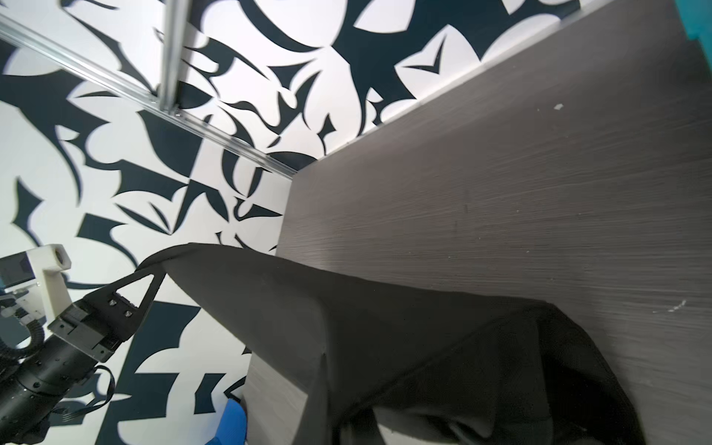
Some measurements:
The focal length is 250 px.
**What's the camera's distance to the point at (449, 41)?**
39.6 cm.

**Give the depth of the point at (503, 280) relative to the camera.**
28.1 cm.

**Estimate how far from the lens the point at (381, 419) is.**
12.2 cm.

